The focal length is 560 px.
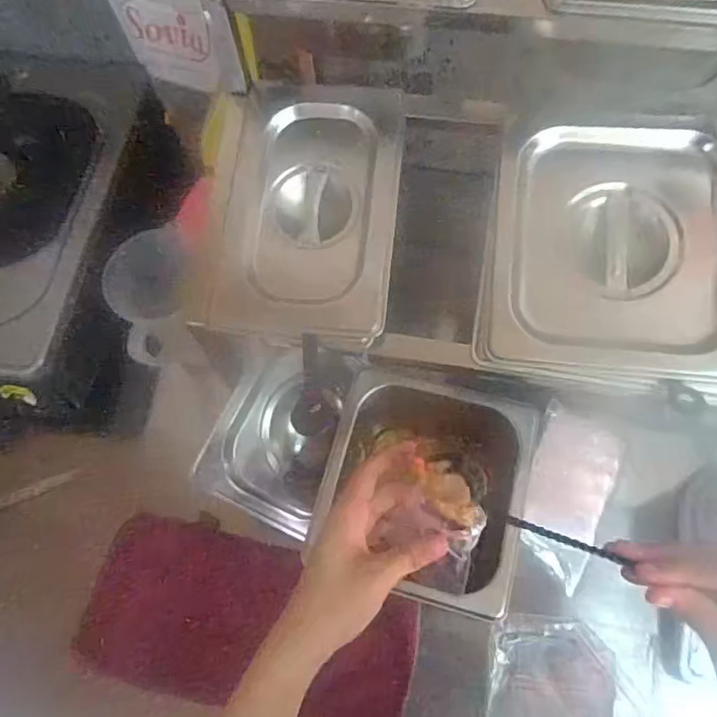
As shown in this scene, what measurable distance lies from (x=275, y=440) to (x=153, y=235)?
0.801 feet

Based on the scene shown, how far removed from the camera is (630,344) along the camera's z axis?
34.5 centimetres

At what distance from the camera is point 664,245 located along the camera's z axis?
1.172ft

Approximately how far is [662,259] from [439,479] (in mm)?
200

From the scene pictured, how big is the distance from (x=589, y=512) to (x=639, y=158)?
0.31 metres

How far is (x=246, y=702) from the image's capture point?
316mm

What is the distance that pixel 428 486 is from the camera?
0.33 meters

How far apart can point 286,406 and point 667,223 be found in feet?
1.04

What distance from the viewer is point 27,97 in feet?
2.11

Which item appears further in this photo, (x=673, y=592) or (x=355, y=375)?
(x=355, y=375)

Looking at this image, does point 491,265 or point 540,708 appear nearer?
point 491,265

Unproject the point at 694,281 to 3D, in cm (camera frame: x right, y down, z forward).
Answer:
(20.8, -4.8, 34.7)

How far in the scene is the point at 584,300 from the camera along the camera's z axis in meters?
0.36

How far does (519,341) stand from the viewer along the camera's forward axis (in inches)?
13.81

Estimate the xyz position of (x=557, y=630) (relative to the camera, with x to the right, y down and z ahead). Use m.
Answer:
(0.171, 0.233, 0.481)

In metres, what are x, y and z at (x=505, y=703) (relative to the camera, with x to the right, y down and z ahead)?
(0.123, 0.288, 0.470)

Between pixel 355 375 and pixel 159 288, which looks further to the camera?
pixel 159 288

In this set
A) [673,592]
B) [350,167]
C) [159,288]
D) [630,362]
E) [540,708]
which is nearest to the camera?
[673,592]

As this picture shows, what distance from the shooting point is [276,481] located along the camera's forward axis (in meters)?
0.49

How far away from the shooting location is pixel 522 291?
35.7 centimetres

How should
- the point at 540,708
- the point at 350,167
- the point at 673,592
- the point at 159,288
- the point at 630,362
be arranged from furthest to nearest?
1. the point at 159,288
2. the point at 540,708
3. the point at 350,167
4. the point at 630,362
5. the point at 673,592

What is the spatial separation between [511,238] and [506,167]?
0.05 m

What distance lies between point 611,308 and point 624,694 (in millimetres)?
334
